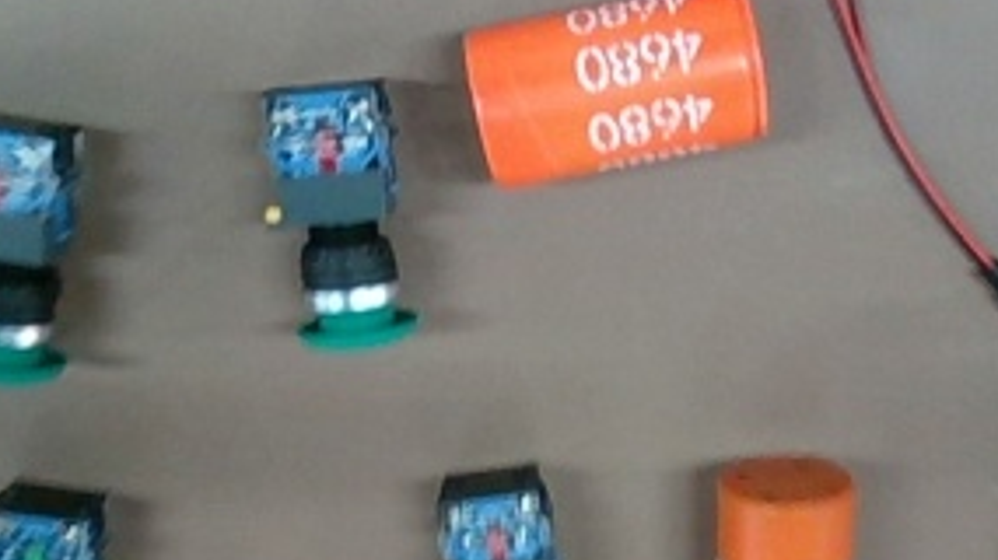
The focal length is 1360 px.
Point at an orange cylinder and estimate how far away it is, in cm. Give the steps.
Position in the image: (628, 82)
Edges: (473, 111), (762, 56)
Apparent size = sqrt((762 - 473)**2 + (111 - 56)**2) = 294 px
Physical size ~ 8.1 cm
Distance = focal length * physical size / apparent size = 1360 * 8.1 / 294 = 37.5 cm
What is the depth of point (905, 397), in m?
0.46
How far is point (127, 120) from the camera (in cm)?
41.6
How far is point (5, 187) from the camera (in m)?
0.39
